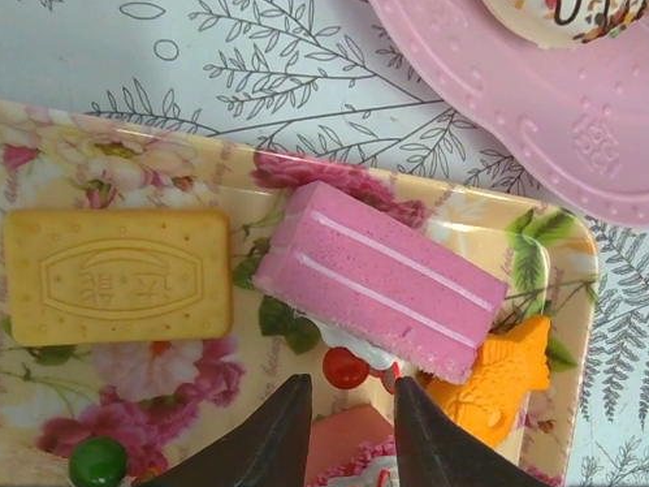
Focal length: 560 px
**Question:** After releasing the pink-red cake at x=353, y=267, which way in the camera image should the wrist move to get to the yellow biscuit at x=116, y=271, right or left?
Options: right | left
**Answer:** left

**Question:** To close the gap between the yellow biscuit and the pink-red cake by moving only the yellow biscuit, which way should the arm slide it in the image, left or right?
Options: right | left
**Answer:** right

